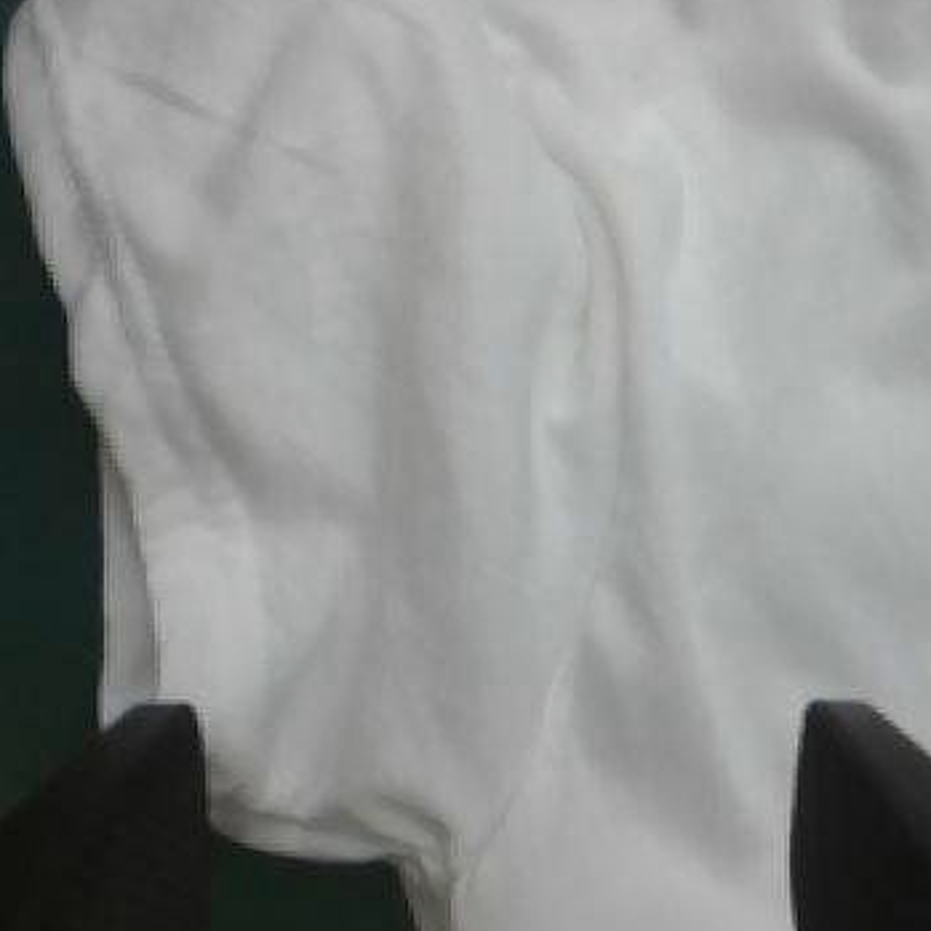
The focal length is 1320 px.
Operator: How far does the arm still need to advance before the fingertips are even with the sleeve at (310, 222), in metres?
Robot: 0.117 metres.
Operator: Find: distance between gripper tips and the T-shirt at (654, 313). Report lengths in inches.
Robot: 5.4 inches.
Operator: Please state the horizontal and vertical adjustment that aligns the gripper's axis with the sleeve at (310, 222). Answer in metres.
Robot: 0.032 metres to the left; 0.030 metres up.
